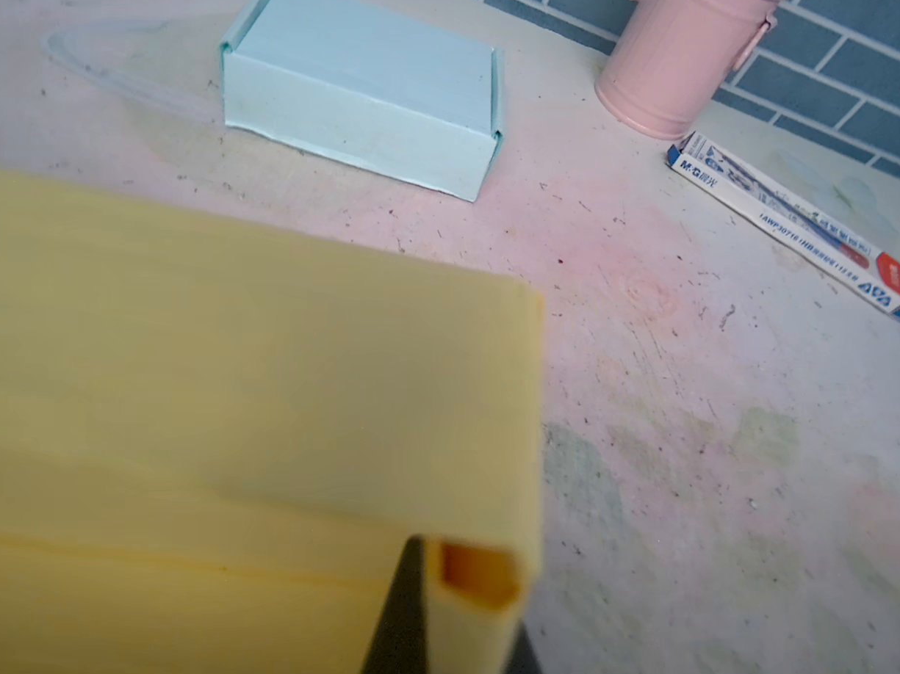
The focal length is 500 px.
Query: How far away from the viewer does the pink cup at (697, 25) sit? Use inches.
Result: Somewhere near 14.4 inches.
Query: The box at (364, 86) — depth? Use inches.
Result: I'd say 10.7 inches.
Query: Between the pink cup at (697, 25) and the box at (364, 86), how far is it? Use inches.
Result: I get 10.2 inches.
Query: Longest side of the box at (364, 86) — how long? Use inches.
Result: About 6.0 inches.
